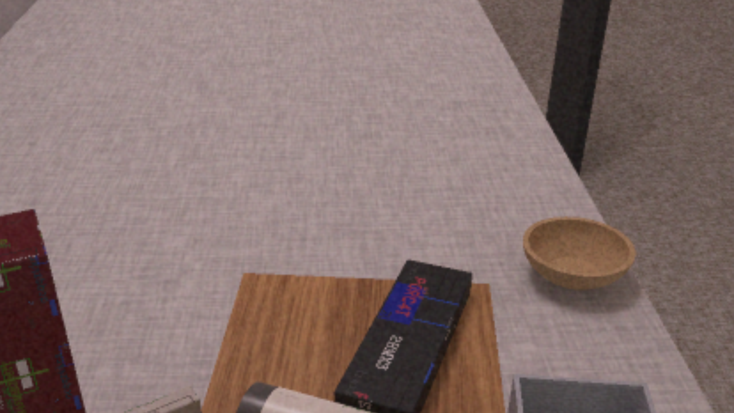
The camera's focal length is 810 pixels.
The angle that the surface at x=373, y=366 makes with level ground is 0 deg.
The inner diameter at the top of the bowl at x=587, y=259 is 8.0 cm.
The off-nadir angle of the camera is 59 deg.
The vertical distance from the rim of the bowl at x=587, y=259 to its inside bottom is 2.7 cm.
